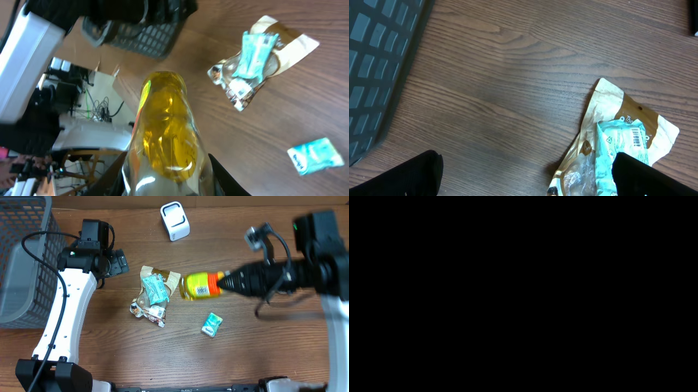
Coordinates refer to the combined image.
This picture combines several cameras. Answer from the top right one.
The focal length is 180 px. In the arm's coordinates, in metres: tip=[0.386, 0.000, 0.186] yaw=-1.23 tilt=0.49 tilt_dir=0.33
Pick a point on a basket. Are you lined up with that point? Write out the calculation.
Basket: pixel (371, 70)
Going straight down, the gripper lands at: (523, 122)
Offset right in the image ≈ -0.175 m
Offset up in the image ≈ 0.067 m
Image right, in the arm's axes = (cos(yaw), sin(yaw)) = (cos(-1.23), sin(-1.23)) = (0.334, -0.942)
Image up, in the arm's axes = (-sin(yaw), cos(yaw)) = (0.942, 0.334)
Move = offset right × image right + offset up × image up = -0.175 × (0.334, -0.942) + 0.067 × (0.942, 0.334) = (0.005, 0.187) m
Goal = tip + move = (0.386, 0.000) + (0.005, 0.187) = (0.391, 0.187) m
Distance to move = √(0.005² + 0.187²) = 0.187 m
Lined up (within 0.02 m)? 0.187 ≥ 0.02, so no
